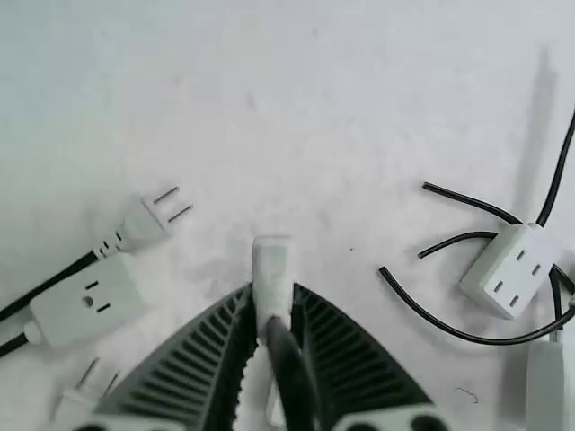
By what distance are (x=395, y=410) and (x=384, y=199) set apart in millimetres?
175

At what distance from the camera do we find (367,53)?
0.843ft

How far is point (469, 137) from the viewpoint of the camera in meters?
0.254

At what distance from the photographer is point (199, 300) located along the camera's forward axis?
21.6 cm

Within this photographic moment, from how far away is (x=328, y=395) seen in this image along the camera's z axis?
0.266 ft

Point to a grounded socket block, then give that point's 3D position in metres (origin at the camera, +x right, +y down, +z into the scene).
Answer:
[85, 306], at (-0.099, 0.044, 0.200)

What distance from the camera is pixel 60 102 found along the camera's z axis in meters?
0.227

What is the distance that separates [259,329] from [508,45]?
26.7 centimetres

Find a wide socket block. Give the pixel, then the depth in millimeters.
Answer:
(503,270), 218 millimeters

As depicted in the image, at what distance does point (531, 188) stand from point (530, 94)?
64 millimetres

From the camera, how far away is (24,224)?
212 mm

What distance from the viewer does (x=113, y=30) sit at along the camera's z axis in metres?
0.239

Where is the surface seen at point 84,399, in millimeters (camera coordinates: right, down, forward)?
(-101, 90, 201)

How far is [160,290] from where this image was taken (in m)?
0.214

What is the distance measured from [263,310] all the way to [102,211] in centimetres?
14.2

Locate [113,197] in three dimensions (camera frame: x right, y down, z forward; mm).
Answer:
(-94, -11, 220)

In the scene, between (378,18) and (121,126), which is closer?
(121,126)

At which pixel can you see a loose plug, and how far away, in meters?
(148, 220), 0.220 meters

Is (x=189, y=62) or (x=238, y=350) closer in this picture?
(x=238, y=350)
